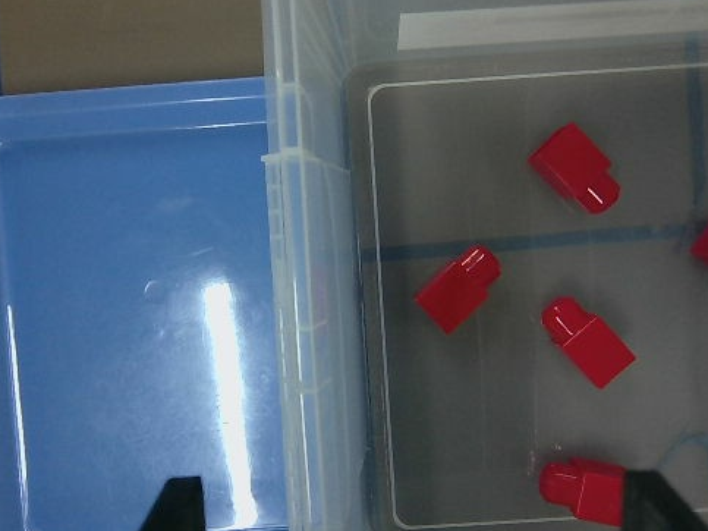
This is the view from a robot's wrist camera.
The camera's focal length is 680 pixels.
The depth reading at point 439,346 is 471 millimetres.
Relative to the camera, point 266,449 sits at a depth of 480 millimetres.
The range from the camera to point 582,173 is 428 millimetres.
